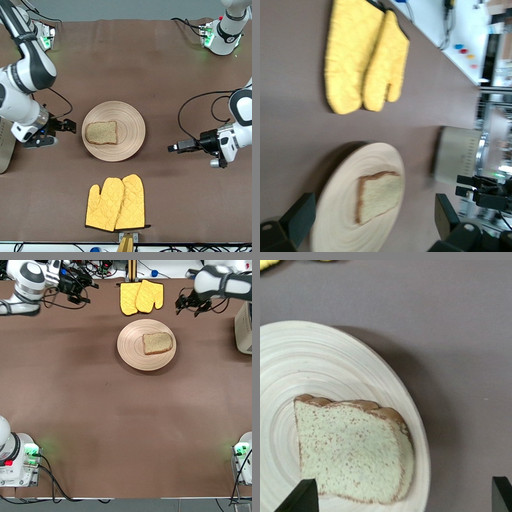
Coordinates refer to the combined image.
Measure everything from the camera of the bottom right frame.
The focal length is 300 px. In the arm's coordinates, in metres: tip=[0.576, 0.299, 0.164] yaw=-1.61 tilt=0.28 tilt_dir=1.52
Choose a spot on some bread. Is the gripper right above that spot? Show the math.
Bread: at (353, 450)
Where the gripper would land: (453, 415)
Error right in the picture ≈ -0.103 m
Error up in the picture ≈ -0.036 m
Picture right, in the arm's axes = (cos(yaw), sin(yaw)) = (cos(-1.61), sin(-1.61)) = (-0.039, -0.999)
Picture up, in the arm's axes = (-sin(yaw), cos(yaw)) = (0.999, -0.039)
Move = error right × picture right + error up × picture up = -0.103 × (-0.039, -0.999) + (-0.036) × (0.999, -0.039) = (-0.032, 0.104) m
Target = tip + move = (0.576, 0.299) + (-0.032, 0.104) = (0.544, 0.403) m
Distance to move = √((-0.032)² + 0.104²) = 0.109 m
Lined up (within 0.02 m)? 0.109 ≥ 0.02, so no
